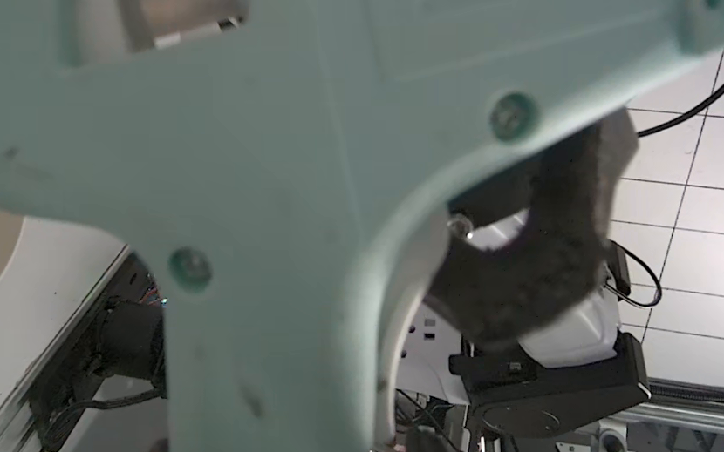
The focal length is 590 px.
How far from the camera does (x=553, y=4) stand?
6.9 cm

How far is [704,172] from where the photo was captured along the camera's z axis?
723 mm

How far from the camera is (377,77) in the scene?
2.72 inches

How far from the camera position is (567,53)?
0.070 m

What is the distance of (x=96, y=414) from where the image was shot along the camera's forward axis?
591mm

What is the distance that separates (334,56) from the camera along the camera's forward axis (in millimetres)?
68

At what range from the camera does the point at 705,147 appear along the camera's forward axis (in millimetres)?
707

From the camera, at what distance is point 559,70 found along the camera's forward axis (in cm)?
7.0

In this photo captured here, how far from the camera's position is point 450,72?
0.228 feet

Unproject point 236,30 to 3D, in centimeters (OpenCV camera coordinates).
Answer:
(-1.5, -2.2, 6.7)

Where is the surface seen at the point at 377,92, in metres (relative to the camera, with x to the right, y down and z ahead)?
(0.002, -0.015, 0.069)
